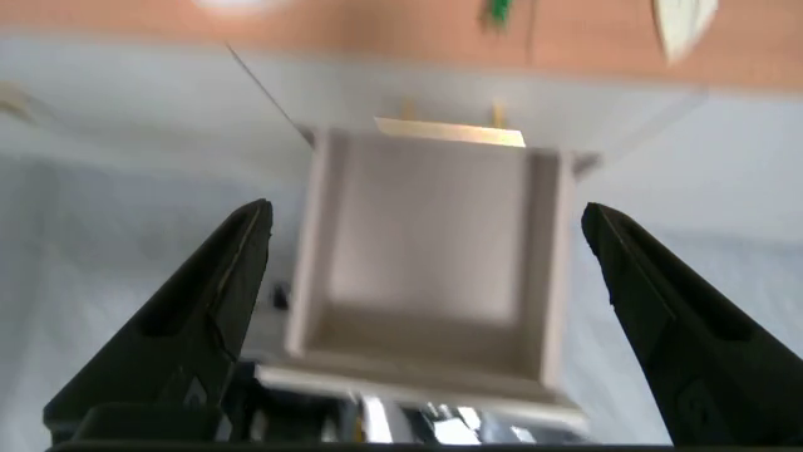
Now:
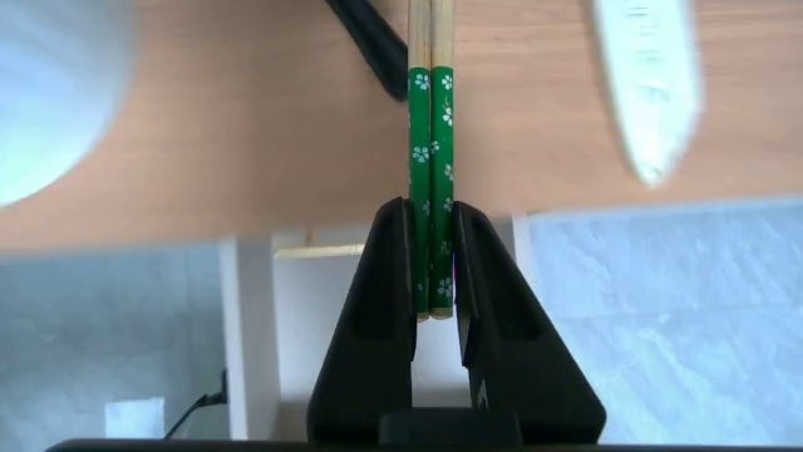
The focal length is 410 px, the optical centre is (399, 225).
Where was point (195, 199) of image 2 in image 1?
[360, 35]
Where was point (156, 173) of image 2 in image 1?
[337, 17]
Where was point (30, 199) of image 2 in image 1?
[257, 21]
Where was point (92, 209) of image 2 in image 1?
[294, 32]
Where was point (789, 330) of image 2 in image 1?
out of view
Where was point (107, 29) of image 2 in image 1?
out of view
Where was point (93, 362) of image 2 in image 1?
[162, 271]
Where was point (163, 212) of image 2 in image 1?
[338, 41]
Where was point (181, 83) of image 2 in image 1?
out of view
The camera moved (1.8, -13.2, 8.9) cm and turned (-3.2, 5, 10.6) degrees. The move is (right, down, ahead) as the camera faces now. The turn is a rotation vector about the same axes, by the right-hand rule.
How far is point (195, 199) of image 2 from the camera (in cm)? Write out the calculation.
In image 1: (360, 35)
Lens distortion: small
Corrected for the turn = (360, 35) rotated by (3.2, -5, -10.6) degrees = (284, 18)
Shift in y = 18 − 199 = -181 px
Pixels from centre = 18 − 225 = -207 px
Depth = (focal length × move down − pixels from centre × move ahead) / shift = (410 × (-13.2) − (-207) × 8.9) / (-181) = (-5412 − (-1842.3)) / (-181) = -3569.7 / (-181) = 19.7 cm
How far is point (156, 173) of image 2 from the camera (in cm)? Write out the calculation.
In image 1: (337, 17)
Lens distortion: small
Corrected for the turn = (337, 17) rotated by (3.2, -5, -10.6) degrees = (256, 2)
Shift in y = 2 − 173 = -171 px
Pixels from centre = 2 − 225 = -223 px
Depth = (focal length × move down − pixels from centre × move ahead) / shift = (410 × (-13.2) − (-223) × 8.9) / (-171) = (-5412 − (-1984.7)) / (-171) = -3427.3 / (-171) = 20.0 cm
